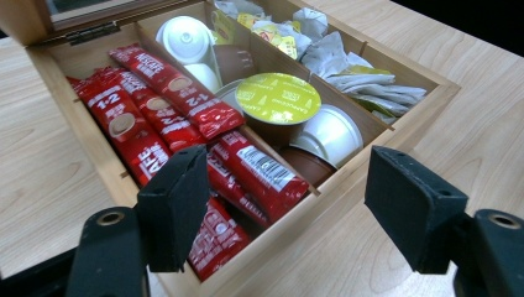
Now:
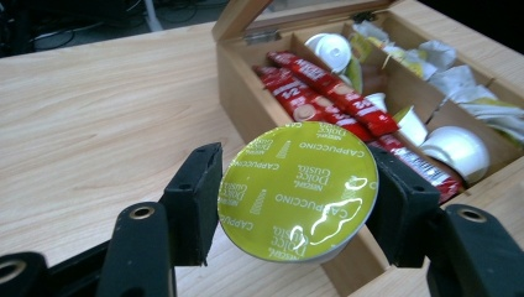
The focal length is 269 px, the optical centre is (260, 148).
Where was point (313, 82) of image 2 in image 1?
[150, 80]
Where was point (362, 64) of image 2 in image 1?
[218, 48]
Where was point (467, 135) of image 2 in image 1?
[339, 113]
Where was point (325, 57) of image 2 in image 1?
[175, 45]
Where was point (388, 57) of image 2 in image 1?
[251, 34]
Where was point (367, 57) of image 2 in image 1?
[234, 37]
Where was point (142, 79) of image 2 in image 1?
out of view
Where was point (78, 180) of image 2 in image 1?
out of view
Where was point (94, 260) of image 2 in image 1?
on the gripper
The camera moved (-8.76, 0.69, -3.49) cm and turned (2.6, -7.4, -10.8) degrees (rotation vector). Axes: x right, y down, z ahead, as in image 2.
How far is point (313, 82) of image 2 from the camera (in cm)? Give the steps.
In image 1: (150, 80)
Lens distortion: small
Without the rotation = (150, 80) rotated by (-2.6, 7.4, 10.8) degrees = (202, 80)
Disparity in x = 202 - 313 = -111 px
Pixels from centre = 202 - 260 = -58 px
Depth = (focal length × move right - pixels from centre × move ahead) / disparity = (269 × (-8.76) - (-58) × (-3.49)) / (-111) = (-2356.44 - 202.42) / (-111) = -2558.86 / (-111) = 23.1 cm
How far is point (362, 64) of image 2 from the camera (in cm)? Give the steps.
In image 1: (218, 48)
Lens distortion: small
Without the rotation = (218, 48) rotated by (-2.6, 7.4, 10.8) degrees = (271, 60)
Disparity in x = 271 - 362 = -91 px
Pixels from centre = 271 - 260 = 11 px
Depth = (focal length × move right - pixels from centre × move ahead) / disparity = (269 × (-8.76) - 11 × (-3.49)) / (-91) = (-2356.44 - (-38.39)) / (-91) = -2318.05 / (-91) = 25.5 cm
